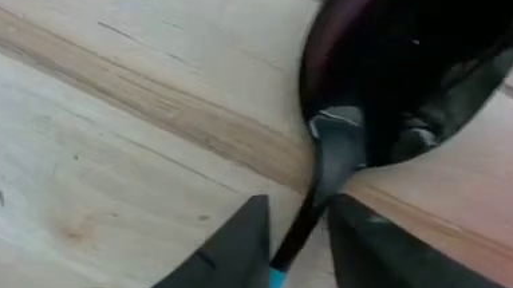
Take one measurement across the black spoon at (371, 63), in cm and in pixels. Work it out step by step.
Physical size ≈ 4.2 cm
Edges: (316, 18), (455, 133)
Apparent size = √((455 - 316)² + (133 - 18)²) = 180 px
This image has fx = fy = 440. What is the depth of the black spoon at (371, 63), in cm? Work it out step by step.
Depth = focal length · physical size / apparent size = 440 · 4.2 / 180 = 10.3 cm
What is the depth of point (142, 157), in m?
0.109
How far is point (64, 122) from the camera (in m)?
0.107
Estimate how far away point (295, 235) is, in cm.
10.9
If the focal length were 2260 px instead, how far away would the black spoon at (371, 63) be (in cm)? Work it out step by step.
Depth = focal length · physical size / apparent size = 2260 · 4.2 / 180 = 52.7 cm
